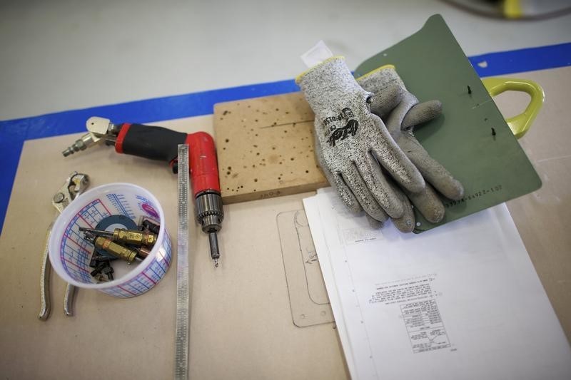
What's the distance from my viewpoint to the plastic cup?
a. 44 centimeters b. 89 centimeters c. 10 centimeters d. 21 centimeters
a. 44 centimeters

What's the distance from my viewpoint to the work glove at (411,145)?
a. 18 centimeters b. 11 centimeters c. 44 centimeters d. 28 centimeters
c. 44 centimeters

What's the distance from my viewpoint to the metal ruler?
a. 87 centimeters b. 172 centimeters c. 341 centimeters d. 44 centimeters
d. 44 centimeters

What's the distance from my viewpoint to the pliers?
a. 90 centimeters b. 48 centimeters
b. 48 centimeters

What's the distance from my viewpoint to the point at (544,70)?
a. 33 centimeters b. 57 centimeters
b. 57 centimeters

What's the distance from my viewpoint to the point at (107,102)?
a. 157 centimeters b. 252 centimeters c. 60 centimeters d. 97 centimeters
c. 60 centimeters

